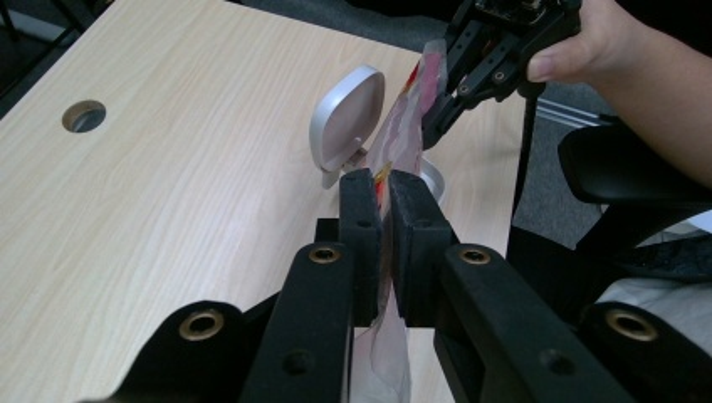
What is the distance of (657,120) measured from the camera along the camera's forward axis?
317 millimetres

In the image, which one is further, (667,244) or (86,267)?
(667,244)

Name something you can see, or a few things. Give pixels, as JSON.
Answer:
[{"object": "plastic bag", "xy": [403, 118]}]

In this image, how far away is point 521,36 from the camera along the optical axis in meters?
0.236

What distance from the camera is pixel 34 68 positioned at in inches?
48.40

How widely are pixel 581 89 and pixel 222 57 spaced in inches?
52.90

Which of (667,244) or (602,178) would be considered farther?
(667,244)

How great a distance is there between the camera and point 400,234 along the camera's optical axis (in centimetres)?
9.0

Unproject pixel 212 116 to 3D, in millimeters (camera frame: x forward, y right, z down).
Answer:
(444, -175, -104)

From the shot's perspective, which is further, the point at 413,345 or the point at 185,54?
the point at 185,54

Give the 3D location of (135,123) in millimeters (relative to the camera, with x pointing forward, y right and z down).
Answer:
(433, -264, -94)

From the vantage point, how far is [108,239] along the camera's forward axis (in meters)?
0.371

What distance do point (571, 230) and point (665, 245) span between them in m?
0.723

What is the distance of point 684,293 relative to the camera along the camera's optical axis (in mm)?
373

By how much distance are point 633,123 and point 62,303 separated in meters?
0.559

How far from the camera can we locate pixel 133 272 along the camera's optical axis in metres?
0.358

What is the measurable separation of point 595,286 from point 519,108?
247mm

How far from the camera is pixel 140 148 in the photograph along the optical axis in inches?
16.48
